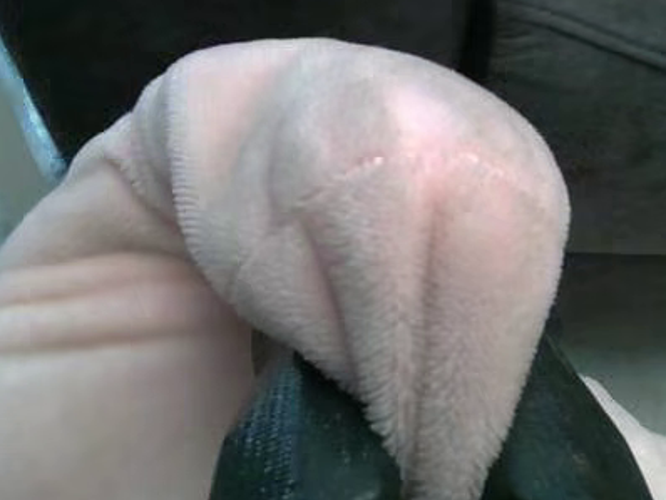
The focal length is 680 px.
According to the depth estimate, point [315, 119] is 7.1 centimetres from the camera.
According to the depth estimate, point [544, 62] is 29.5 centimetres from the camera.
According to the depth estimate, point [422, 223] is 6.0 centimetres from the camera.
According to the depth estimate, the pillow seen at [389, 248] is 6.0 centimetres from the camera.
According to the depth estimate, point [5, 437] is 11.5 centimetres from the camera.
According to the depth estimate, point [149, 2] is 29.1 centimetres from the camera.
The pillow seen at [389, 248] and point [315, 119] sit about 1.9 centimetres from each other.
